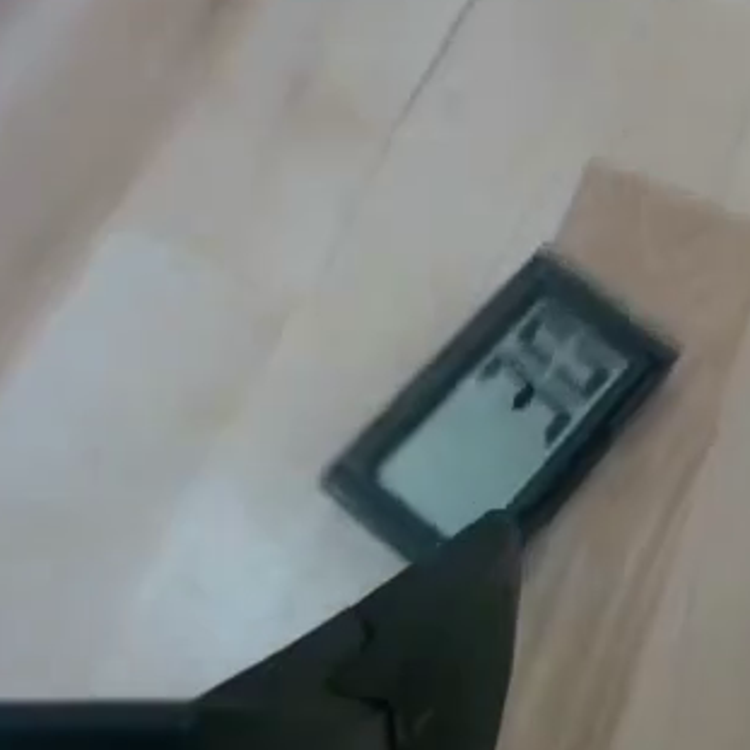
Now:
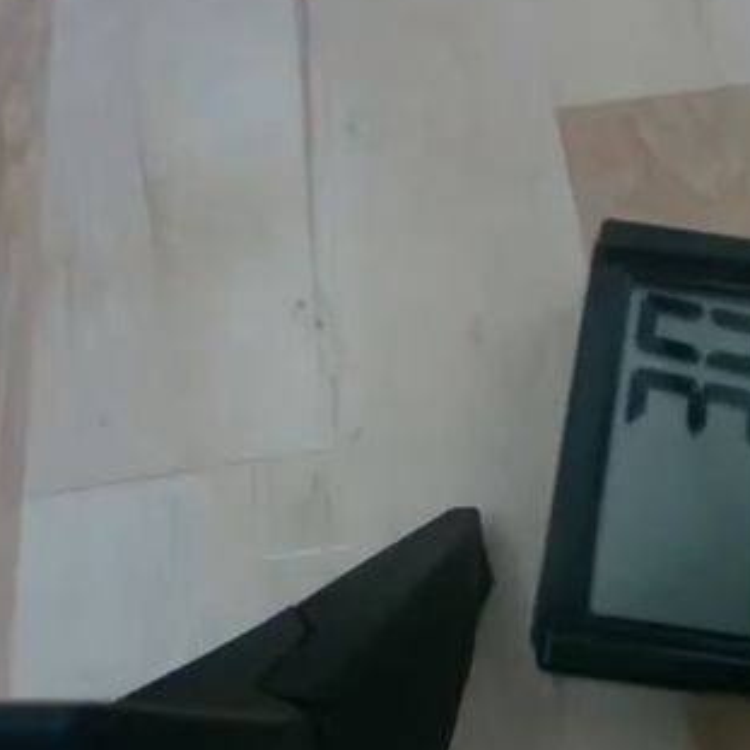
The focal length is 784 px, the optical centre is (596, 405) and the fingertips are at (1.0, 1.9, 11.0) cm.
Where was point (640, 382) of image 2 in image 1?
[502, 359]
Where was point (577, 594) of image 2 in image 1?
[369, 466]
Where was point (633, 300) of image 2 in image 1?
[536, 304]
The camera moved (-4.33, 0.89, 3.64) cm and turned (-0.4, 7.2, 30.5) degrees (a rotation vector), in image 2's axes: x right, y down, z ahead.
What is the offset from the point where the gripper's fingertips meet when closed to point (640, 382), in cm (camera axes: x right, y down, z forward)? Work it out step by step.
In image 1: (502, 359)
Lens distortion: small
With the camera's turn undone = (502, 359) rotated by (0.4, -7.2, -30.5) degrees = (392, 434)
Parallax in x = 392 − 640 = -248 px
Pixels from centre = 392 − 596 = -204 px
Depth = (focal length × move right − pixels from centre × move ahead) ÷ parallax = (784 × (-4.33) − (-204) × 3.64) ÷ (-248) = (-3394.72 − (-742.56)) ÷ (-248) = -2652.16 ÷ (-248) = 10.7 cm
Right of the camera = (x − centre x) × depth ÷ focal length = (640 − 596) × 10.7 ÷ 784 = 0.6 cm
Down from the camera = (y − centre y) × depth ÷ focal length = (382 − 405) × 10.7 ÷ 784 = -0.3 cm
From the fingertips = (right, down, depth) − fingertips = (0.6, -0.3, 10.7) − (1.0, 1.9, 11.0) = (-0.4, -2.2, -0.3) cm
If I closed now, would that point be between the fingertips? no
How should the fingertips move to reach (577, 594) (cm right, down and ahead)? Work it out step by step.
In image 1: (369, 466)
Lens distortion: small
With the camera's turn undone = (369, 466) rotated by (0.4, -7.2, -30.5) degrees = (327, 601)
Parallax in x = 327 − 577 = -250 px
Pixels from centre = 327 − 596 = -269 px
Depth = (focal length × move right − pixels from centre × move ahead) ÷ parallax = (784 × (-4.33) − (-269) × 3.64) ÷ (-250) = (-3394.72 − (-979.16)) ÷ (-250) = -2415.56 ÷ (-250) = 9.7 cm
Right of the camera = (x − centre x) × depth ÷ focal length = (577 − 596) × 9.7 ÷ 784 = -0.2 cm
Down from the camera = (y − centre y) × depth ÷ focal length = (594 − 405) × 9.7 ÷ 784 = 2.3 cm
From the fingertips = (right, down, depth) − fingertips = (-0.2, 2.3, 9.7) − (1.0, 1.9, 11.0) = (-1.2, 0.4, -1.3) cm
If I closed now, would that point be between the fingertips? yes
